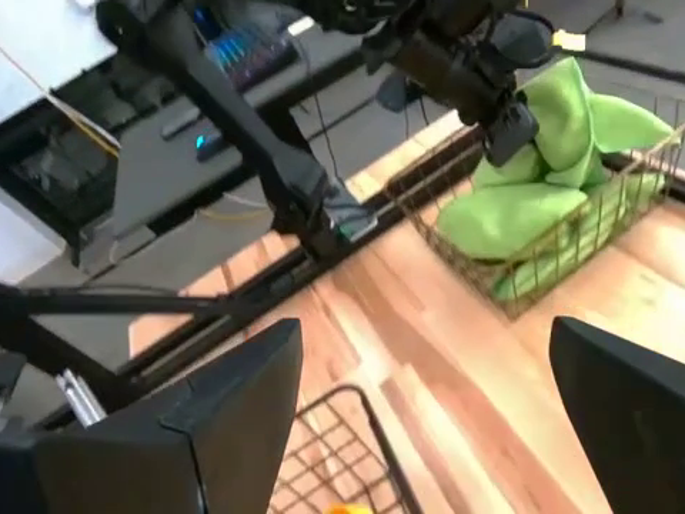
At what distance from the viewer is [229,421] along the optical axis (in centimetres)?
7.0

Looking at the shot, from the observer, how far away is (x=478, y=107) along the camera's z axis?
0.434 meters

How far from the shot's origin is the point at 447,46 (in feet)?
1.336

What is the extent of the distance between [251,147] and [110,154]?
3105mm

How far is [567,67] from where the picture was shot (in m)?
0.424

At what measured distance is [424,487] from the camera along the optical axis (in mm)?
425

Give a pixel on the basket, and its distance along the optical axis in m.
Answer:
(561, 254), 0.492 m

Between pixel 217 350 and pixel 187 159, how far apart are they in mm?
560

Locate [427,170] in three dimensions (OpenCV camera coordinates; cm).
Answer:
(13.9, -14.0, 74.5)

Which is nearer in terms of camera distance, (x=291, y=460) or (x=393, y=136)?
(x=291, y=460)

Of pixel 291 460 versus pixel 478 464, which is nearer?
pixel 478 464

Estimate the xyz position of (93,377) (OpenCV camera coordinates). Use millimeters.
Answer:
(-332, 162, 651)

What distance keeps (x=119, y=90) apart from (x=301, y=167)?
2.893 meters

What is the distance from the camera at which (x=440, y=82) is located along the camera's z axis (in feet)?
1.386

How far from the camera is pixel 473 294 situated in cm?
55.3

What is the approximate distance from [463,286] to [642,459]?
509 mm

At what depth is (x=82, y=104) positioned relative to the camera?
9.700ft

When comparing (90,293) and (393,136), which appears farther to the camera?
(393,136)
